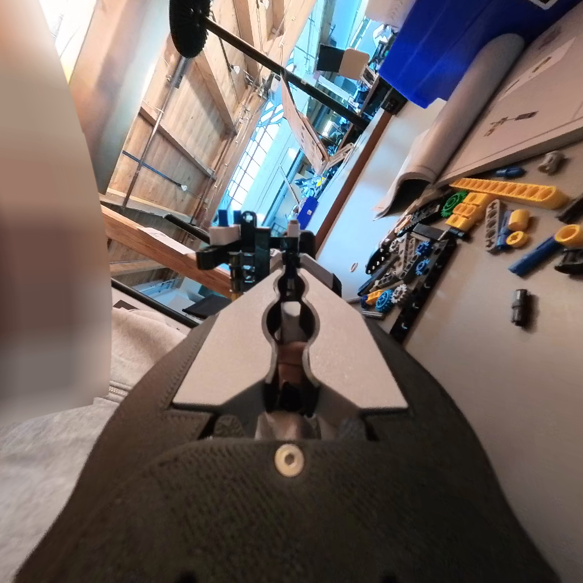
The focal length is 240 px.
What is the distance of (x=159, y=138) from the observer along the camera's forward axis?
393.2 cm

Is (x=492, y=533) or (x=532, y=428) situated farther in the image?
(x=532, y=428)

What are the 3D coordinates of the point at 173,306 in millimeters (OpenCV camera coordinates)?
(-2414, 313, 4993)

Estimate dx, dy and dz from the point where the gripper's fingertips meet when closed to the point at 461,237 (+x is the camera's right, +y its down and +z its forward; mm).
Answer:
(115, -22, 14)

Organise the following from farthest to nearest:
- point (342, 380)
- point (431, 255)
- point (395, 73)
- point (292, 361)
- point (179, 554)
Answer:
point (395, 73), point (292, 361), point (431, 255), point (342, 380), point (179, 554)

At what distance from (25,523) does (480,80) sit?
0.471 meters

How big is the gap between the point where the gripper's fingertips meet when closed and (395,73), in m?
0.289

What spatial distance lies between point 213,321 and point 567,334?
0.422 ft

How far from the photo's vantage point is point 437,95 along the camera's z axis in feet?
0.938

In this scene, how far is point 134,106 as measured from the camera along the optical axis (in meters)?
2.152

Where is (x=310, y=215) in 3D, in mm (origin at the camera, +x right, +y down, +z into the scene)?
(165, -652, 2090)

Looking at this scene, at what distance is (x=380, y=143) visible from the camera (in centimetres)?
68.4

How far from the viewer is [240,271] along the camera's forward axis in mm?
140

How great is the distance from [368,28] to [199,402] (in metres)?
6.558

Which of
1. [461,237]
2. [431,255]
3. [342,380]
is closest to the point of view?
[342,380]

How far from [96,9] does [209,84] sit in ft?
9.862

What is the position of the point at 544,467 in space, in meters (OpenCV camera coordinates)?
(0.079, 0.055, 0.076)

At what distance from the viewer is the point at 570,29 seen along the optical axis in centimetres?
16.0

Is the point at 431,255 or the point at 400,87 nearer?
the point at 431,255

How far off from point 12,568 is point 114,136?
284.2 cm

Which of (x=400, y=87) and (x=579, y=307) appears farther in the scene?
(x=400, y=87)

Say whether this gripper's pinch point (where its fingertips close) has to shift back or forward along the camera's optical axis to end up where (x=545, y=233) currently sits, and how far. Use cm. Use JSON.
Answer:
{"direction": "back", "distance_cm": 3.9}

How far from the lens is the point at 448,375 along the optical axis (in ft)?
0.409

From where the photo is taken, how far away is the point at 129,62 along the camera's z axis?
77.48 inches

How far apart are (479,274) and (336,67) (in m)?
3.123

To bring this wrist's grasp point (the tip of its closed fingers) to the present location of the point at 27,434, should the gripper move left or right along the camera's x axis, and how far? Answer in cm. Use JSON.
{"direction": "left", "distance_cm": 21.8}

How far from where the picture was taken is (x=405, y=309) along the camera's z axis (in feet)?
0.571
